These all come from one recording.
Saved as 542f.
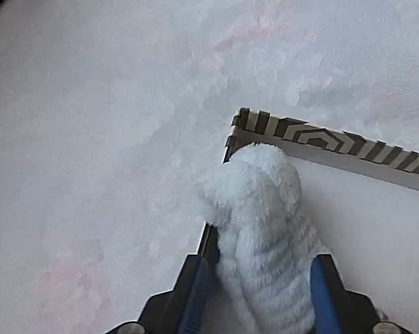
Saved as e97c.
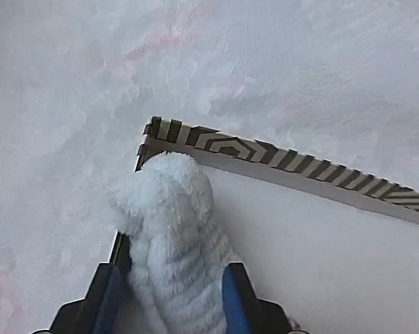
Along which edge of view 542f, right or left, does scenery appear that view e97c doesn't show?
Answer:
left
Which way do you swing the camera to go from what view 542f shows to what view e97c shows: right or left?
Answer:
right
